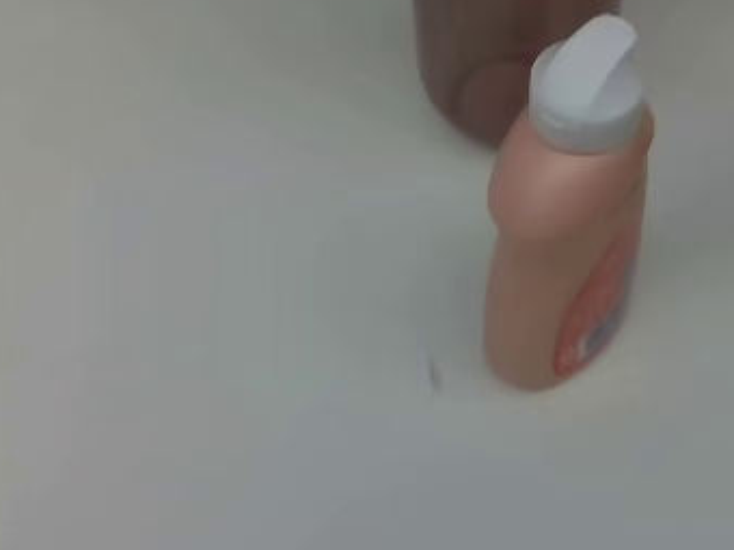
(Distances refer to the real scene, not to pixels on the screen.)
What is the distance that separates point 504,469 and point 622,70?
0.358 feet

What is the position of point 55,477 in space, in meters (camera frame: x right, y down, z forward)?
(-0.078, 0.051, 0.341)

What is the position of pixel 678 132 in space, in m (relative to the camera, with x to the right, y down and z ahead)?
(0.096, -0.044, 0.398)

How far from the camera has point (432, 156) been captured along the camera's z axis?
0.396 metres

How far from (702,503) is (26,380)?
0.180 metres

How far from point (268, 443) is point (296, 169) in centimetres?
9.1

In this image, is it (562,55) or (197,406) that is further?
(197,406)

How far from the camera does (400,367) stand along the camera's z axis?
355 millimetres

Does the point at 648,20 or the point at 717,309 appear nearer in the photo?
the point at 717,309

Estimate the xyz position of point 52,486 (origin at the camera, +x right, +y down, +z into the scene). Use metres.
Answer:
(-0.079, 0.053, 0.340)

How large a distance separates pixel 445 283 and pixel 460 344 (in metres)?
0.020

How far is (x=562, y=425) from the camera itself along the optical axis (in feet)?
1.125

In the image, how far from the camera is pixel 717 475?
1.091ft

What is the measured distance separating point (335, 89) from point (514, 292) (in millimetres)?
120

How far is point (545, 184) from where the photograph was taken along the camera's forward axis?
0.961 ft

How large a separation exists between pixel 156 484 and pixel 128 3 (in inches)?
6.82

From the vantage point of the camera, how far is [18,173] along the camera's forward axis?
398mm

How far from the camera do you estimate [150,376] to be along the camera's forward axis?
35.7cm

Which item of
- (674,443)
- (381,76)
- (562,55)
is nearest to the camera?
(562,55)

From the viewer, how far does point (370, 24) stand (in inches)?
16.88

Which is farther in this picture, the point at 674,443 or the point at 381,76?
the point at 381,76

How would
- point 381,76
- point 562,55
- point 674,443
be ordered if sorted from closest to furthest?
point 562,55
point 674,443
point 381,76

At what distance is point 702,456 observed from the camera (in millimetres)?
336
